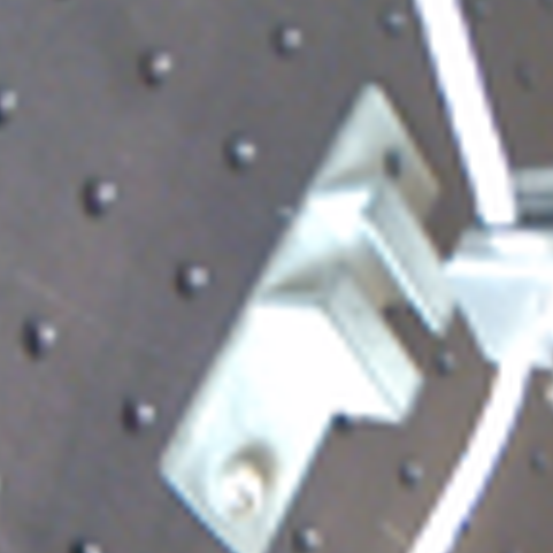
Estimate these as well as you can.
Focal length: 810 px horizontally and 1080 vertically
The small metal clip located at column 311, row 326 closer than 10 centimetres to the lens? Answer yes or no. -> No
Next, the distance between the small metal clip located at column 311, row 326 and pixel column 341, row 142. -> Around 4.4 centimetres
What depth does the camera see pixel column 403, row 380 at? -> Around 17.0 centimetres
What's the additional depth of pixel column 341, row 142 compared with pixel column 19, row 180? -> Around 4.3 centimetres
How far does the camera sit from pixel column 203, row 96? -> Around 17.7 centimetres
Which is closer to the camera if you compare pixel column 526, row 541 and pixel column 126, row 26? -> Pixel column 126, row 26
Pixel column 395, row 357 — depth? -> Around 16.9 centimetres
